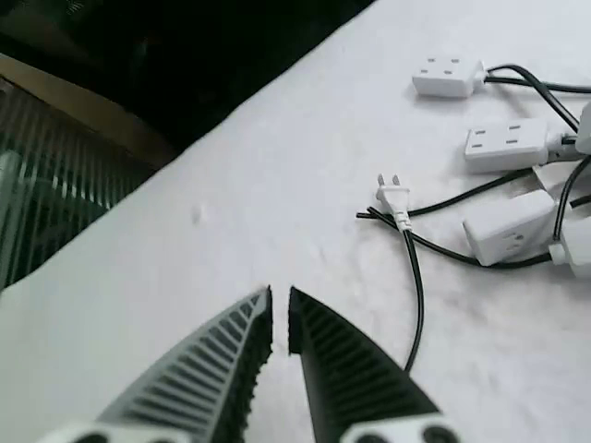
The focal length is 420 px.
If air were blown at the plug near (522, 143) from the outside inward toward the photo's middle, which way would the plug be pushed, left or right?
Left.
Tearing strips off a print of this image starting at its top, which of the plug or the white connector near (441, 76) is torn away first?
The white connector.
